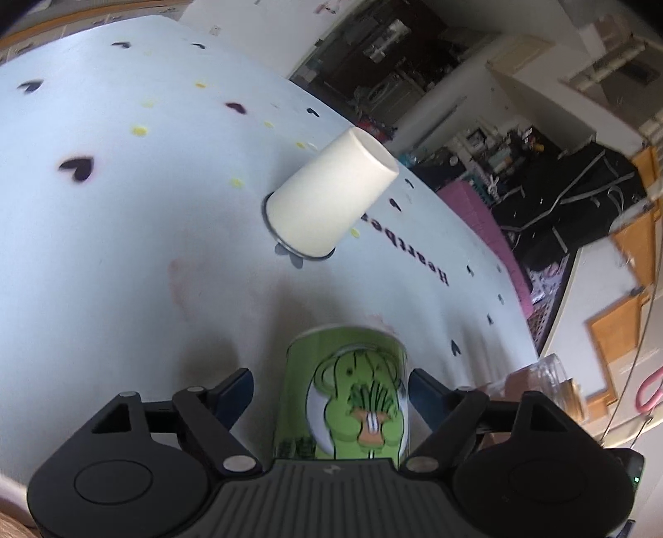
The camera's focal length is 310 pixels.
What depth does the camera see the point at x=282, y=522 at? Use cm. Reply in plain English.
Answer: The distance between the lens and the point at x=282, y=522 is 4.5 cm.
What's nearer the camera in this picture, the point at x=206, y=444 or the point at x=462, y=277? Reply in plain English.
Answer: Of the point at x=206, y=444 and the point at x=462, y=277, the camera is closer to the point at x=206, y=444.
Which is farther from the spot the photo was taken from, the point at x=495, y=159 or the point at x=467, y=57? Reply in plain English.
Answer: Of the point at x=495, y=159 and the point at x=467, y=57, the one with the larger depth is the point at x=467, y=57.
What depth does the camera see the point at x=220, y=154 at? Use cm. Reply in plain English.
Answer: From the look of it, the point at x=220, y=154 is 25.2 cm from the camera.
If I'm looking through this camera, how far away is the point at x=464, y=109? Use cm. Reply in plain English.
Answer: The depth of the point at x=464, y=109 is 191.4 cm.
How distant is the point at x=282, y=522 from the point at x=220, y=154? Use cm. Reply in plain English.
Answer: Measured in 3D, the distance from the point at x=220, y=154 to the point at x=282, y=522 is 28.9 cm.
